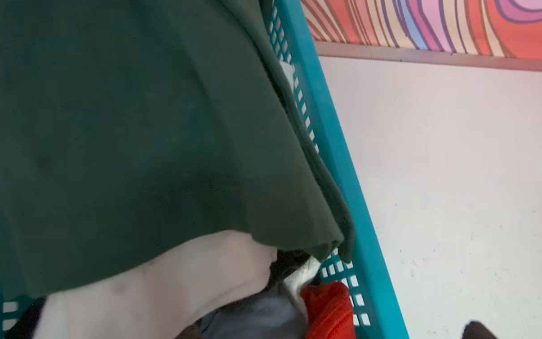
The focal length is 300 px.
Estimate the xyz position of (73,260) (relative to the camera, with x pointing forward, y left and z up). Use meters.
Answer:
(0.115, 0.064, -0.029)

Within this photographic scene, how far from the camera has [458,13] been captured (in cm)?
32.8

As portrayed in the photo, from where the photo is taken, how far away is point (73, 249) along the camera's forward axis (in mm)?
115

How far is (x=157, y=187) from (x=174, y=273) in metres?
0.034

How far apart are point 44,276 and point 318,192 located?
96 millimetres

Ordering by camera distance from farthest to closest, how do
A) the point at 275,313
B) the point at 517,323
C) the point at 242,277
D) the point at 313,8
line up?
the point at 313,8 → the point at 517,323 → the point at 275,313 → the point at 242,277

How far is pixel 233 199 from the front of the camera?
0.405 ft

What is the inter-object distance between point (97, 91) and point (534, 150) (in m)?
0.417

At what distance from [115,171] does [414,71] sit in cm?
34.0

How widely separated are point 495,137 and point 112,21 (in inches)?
14.65

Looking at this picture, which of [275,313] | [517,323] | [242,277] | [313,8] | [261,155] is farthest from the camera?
[313,8]

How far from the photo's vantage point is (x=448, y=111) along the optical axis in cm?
32.4

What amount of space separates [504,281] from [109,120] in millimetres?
337

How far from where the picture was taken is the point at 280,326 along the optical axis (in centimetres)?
15.9

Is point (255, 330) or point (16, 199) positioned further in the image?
point (255, 330)

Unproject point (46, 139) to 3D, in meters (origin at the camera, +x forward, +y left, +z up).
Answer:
(0.119, 0.073, 0.009)

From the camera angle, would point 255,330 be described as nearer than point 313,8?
Yes

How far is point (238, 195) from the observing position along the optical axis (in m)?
0.122

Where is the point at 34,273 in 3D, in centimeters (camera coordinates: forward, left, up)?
(11.9, 7.7, -3.3)

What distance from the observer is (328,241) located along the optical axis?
106 mm

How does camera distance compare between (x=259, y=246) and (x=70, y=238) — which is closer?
(x=70, y=238)

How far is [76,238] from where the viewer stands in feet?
0.378

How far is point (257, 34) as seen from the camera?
126mm
